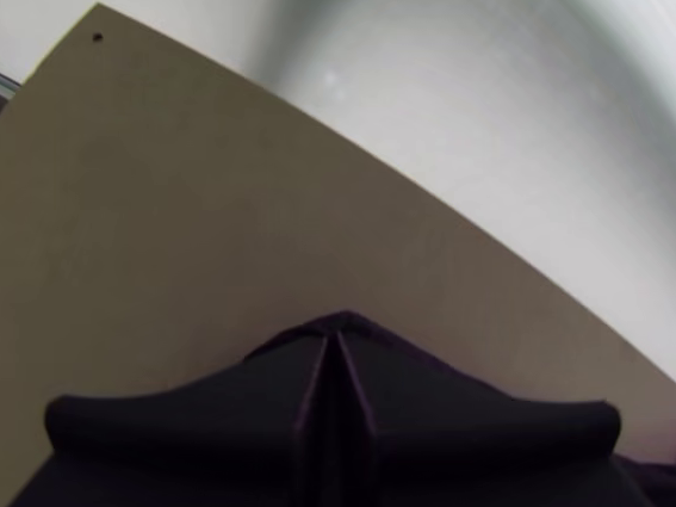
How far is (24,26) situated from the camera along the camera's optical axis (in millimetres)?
335

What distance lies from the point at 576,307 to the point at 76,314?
396 mm

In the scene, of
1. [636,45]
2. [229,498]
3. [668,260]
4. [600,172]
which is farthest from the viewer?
[668,260]

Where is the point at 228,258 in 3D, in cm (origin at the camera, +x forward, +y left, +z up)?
(22.7, 6.2, -0.3)

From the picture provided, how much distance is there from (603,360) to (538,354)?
0.116 meters

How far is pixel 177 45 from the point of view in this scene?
0.771ft

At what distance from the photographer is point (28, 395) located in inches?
6.55

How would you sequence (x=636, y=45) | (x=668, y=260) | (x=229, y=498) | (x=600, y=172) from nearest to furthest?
(x=229, y=498) < (x=636, y=45) < (x=600, y=172) < (x=668, y=260)

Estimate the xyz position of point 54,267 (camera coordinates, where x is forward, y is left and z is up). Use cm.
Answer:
(18.6, 15.4, -1.0)

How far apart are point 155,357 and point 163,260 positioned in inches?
2.10

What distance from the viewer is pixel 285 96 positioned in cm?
37.5

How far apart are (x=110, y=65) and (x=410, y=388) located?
261 millimetres

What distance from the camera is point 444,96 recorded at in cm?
31.3

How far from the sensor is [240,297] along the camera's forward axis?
8.89 inches

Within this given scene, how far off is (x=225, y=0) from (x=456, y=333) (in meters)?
0.313

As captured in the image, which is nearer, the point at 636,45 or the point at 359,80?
the point at 636,45

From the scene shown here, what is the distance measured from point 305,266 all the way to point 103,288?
11.8 centimetres

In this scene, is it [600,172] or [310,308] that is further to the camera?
[600,172]

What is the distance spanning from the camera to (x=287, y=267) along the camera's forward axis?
0.786ft

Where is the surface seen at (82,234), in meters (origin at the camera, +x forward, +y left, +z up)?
(0.195, 0.140, 0.009)

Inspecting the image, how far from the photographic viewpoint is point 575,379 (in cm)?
32.6

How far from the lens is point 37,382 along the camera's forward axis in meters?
0.170
